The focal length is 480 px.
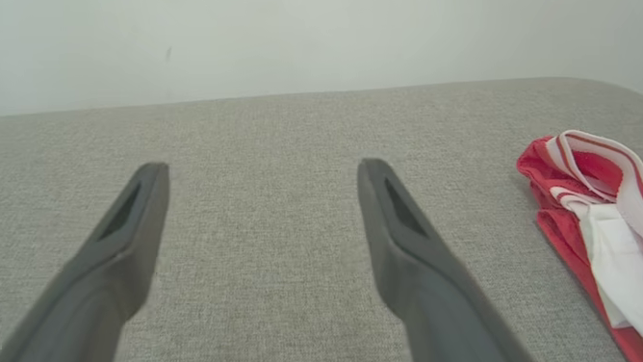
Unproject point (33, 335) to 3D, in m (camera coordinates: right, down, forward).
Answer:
(-0.041, 0.022, 0.066)

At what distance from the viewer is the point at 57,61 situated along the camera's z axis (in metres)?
0.56

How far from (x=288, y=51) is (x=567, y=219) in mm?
403

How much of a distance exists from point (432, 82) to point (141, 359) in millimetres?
504

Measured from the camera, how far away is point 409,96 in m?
0.43

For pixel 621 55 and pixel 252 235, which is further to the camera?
pixel 621 55

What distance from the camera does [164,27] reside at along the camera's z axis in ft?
1.81

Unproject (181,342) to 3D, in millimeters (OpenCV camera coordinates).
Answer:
(-62, 72, 210)

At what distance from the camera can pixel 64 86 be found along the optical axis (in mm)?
577

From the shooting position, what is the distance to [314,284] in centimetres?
23.6

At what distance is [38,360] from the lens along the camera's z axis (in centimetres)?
6.3

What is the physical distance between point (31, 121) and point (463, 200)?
1.231 ft

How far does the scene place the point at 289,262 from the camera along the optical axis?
0.25 metres

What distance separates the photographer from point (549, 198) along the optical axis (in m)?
0.28

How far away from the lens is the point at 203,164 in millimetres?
327

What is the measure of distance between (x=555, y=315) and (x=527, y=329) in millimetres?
17

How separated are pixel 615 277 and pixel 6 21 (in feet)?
2.10

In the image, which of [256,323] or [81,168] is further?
[81,168]

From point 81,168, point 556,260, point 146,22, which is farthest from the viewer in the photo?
point 146,22

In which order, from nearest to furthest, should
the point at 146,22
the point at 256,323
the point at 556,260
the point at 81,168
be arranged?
1. the point at 256,323
2. the point at 556,260
3. the point at 81,168
4. the point at 146,22

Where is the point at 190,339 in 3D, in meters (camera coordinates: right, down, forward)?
(-0.059, 0.071, 0.211)

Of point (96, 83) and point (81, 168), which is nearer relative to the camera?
point (81, 168)

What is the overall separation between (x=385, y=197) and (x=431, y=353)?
35mm
